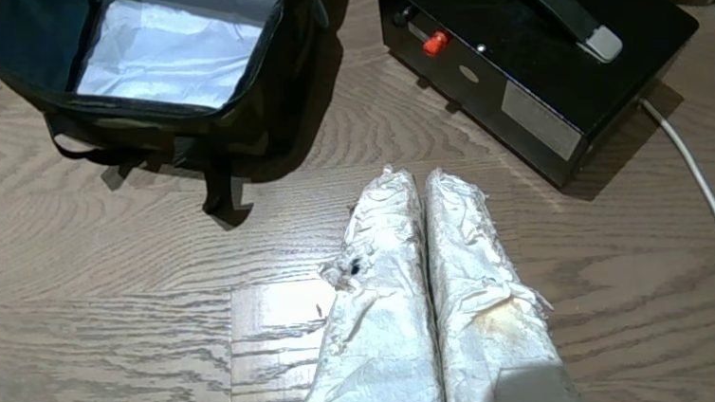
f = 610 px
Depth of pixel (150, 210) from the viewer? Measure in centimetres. 75cm
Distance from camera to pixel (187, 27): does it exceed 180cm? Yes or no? no
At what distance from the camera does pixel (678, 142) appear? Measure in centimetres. 70cm
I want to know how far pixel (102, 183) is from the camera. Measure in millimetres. 766mm
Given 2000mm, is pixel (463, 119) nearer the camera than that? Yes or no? yes
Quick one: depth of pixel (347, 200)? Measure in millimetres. 725mm
